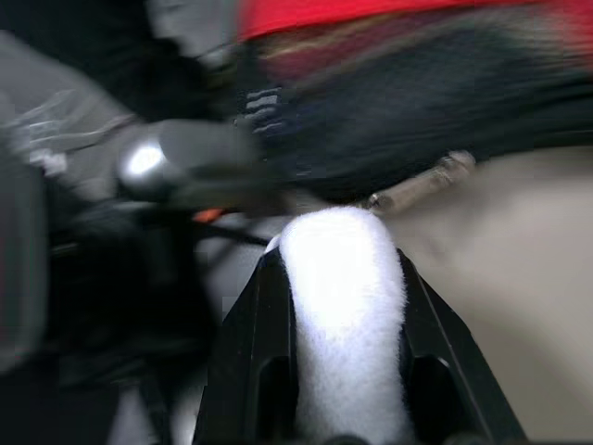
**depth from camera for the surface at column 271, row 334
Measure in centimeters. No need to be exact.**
6

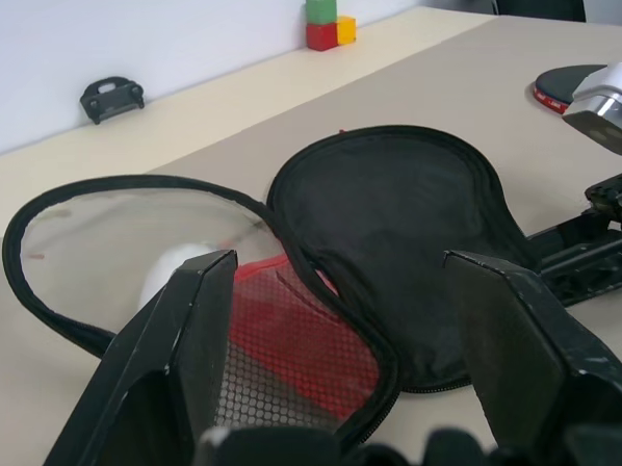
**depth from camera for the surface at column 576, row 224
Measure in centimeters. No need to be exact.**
25

